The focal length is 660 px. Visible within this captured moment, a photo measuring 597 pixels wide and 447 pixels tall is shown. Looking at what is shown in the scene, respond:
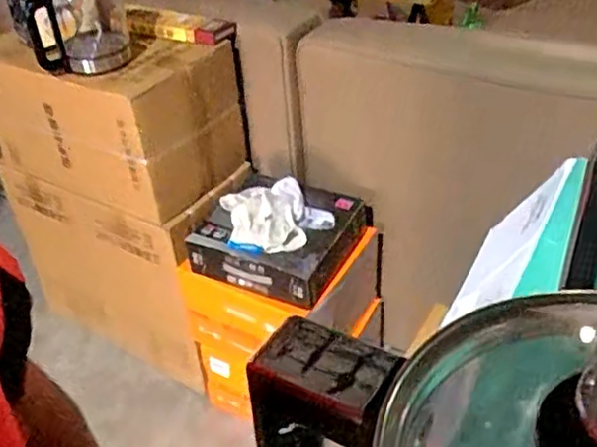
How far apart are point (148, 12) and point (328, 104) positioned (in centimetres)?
44.1

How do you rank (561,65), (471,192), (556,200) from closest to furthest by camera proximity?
1. (556,200)
2. (561,65)
3. (471,192)

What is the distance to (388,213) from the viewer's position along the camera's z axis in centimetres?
151.9

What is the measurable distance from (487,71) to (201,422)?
1.034m

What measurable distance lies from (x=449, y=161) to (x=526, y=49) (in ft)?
0.979

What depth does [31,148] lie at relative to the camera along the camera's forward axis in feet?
4.876

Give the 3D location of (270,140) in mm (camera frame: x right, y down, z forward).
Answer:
(-67, -195, 1549)

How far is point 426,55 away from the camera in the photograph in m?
1.197

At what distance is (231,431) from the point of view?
154.3 centimetres

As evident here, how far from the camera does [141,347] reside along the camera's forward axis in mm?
1859

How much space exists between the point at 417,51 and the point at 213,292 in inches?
25.01

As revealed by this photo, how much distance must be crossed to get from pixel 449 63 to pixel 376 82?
0.504 feet

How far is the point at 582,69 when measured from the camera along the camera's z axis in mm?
1085

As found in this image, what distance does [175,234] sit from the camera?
1383 millimetres

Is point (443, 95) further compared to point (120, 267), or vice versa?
point (120, 267)

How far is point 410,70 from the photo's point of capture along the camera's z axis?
123.1 cm

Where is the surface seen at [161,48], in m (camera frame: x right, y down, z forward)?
(-0.289, -0.368, 1.376)

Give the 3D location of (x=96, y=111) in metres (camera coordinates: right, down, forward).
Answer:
(-0.406, -0.226, 1.308)

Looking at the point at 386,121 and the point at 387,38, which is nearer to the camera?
the point at 387,38

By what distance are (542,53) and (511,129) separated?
0.538ft

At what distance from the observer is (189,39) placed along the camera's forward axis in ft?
4.490

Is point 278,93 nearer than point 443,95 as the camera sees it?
No

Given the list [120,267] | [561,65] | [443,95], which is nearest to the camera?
[561,65]
